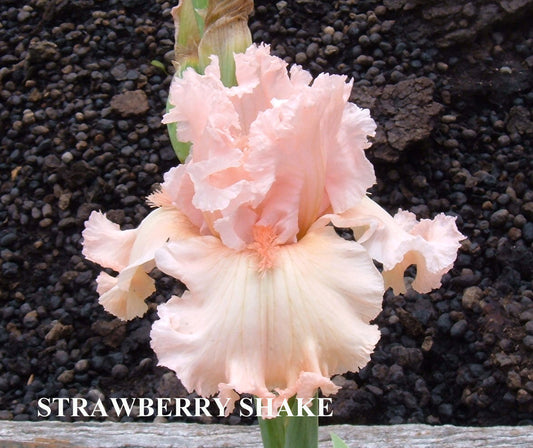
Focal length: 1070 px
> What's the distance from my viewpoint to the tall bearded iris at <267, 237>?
43.6 cm
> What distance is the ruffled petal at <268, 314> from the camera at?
41.1 cm
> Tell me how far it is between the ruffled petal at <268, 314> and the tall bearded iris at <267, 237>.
3.8 cm
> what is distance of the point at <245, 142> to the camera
44.1 cm
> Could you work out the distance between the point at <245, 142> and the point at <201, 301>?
7.0 cm
